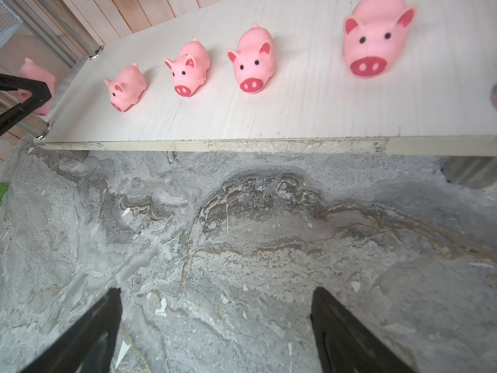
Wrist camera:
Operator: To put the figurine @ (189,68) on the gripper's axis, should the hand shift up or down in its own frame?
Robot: Up.
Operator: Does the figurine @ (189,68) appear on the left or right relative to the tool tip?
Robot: Left.
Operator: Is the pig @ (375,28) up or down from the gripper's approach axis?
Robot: Up.
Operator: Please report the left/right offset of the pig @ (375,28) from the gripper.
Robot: Right by 3.4 inches.
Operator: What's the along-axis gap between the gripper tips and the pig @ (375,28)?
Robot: 3.2 inches.
